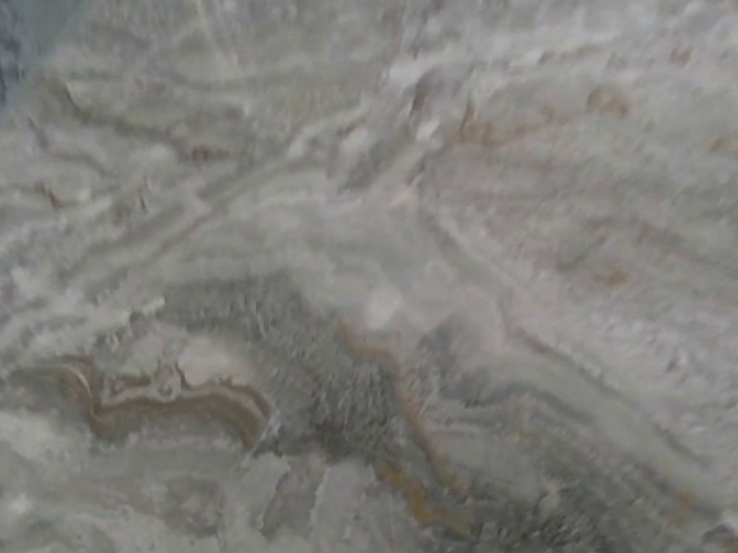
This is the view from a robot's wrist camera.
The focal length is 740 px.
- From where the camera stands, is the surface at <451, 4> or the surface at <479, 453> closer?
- The surface at <479, 453>
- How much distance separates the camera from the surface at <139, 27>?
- Around 330 mm
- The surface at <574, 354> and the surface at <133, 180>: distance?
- Around 168 mm
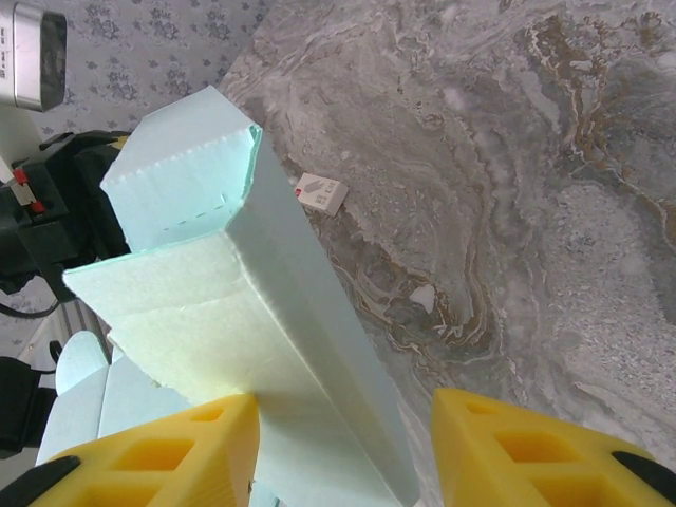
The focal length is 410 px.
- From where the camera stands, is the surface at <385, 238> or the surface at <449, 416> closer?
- The surface at <449, 416>
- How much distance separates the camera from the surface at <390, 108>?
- Around 400 mm
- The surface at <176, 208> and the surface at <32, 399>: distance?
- Around 470 mm
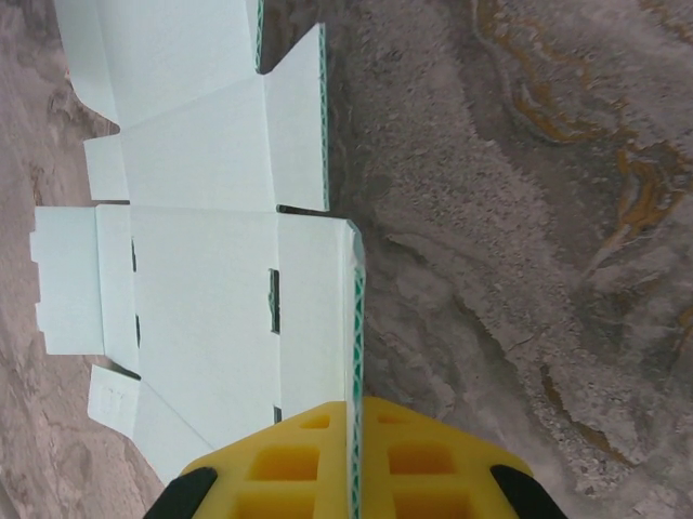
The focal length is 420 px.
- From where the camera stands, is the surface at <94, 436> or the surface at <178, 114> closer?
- The surface at <178, 114>
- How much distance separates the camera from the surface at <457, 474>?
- Around 62 mm
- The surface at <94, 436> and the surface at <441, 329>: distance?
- Around 241 mm
